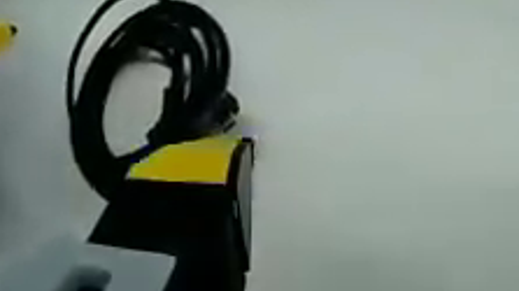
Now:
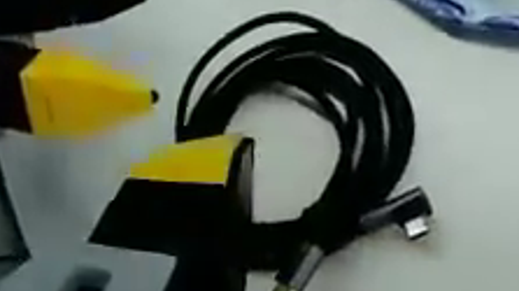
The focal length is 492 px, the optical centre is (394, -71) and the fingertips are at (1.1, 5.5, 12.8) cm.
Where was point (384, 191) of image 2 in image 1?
[207, 104]
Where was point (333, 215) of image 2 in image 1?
[168, 126]
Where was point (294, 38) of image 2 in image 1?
[141, 13]
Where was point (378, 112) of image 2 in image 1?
[198, 47]
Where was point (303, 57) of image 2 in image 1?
[145, 22]
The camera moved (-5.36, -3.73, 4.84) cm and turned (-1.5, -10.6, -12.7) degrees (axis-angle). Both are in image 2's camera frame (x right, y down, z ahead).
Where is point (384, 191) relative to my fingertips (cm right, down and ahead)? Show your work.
In image 1: (207, 104)
Lens distortion: too large to triangulate
Depth ≈ 15.2 cm
Right of the camera ≈ -0.4 cm
Down from the camera ≈ 9.0 cm
From the fingertips = (right, down, depth) − fingertips = (-0.4, 9.0, 15.2) − (1.1, 5.5, 12.8) = (-1.5, 3.5, 2.4) cm
Between the fingers? no
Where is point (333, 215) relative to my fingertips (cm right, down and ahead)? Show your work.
In image 1: (168, 126)
Lens distortion: too large to triangulate
Depth ≈ 14.2 cm
Right of the camera ≈ -2.0 cm
Down from the camera ≈ 9.5 cm
From the fingertips = (right, down, depth) − fingertips = (-2.0, 9.5, 14.2) − (1.1, 5.5, 12.8) = (-3.1, 4.0, 1.4) cm
Between the fingers? no
